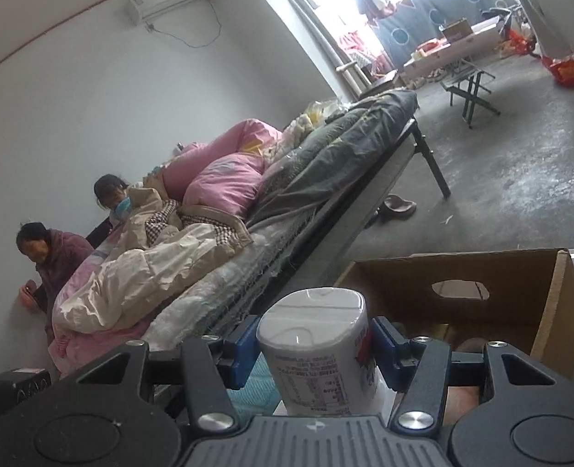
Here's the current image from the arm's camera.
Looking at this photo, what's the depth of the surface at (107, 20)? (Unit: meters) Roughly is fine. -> 2.4m
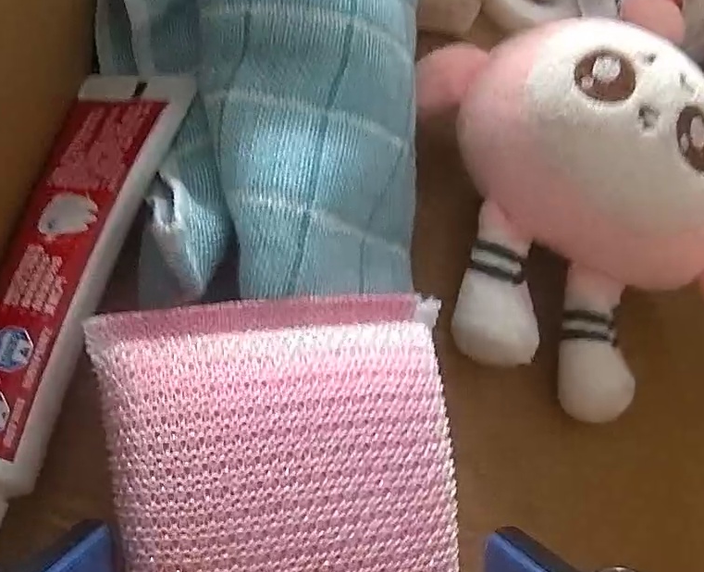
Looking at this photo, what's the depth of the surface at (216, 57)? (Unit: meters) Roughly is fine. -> 0.2m
